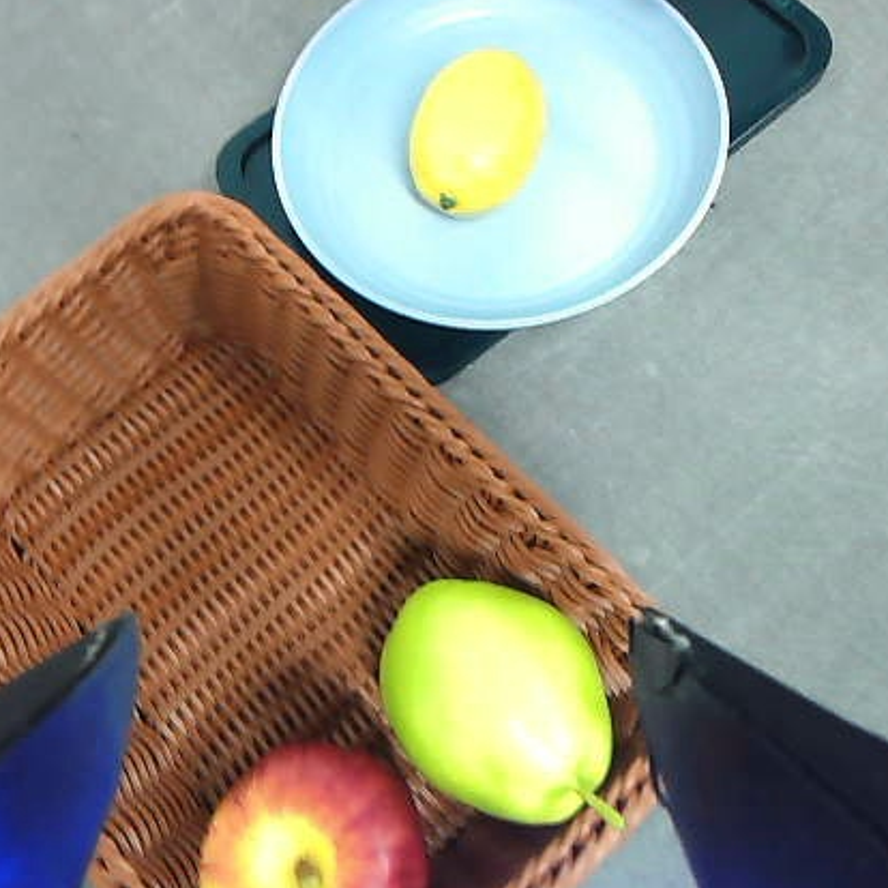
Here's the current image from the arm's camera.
Ranking the objects by how close they appear to the image's bottom edge, closest first, does the lemon rank above the red apple?

no

To reach the brown wicker basket located at (183, 440) from the image centre, should the gripper move towards or away from the image's right edge?

away from

If I poke the right side of the red apple, as seen in the image, does it move closer to the lemon?

no

If the image's left-right axis were reversed, which side of the lemon would the red apple be on: right or left?

right

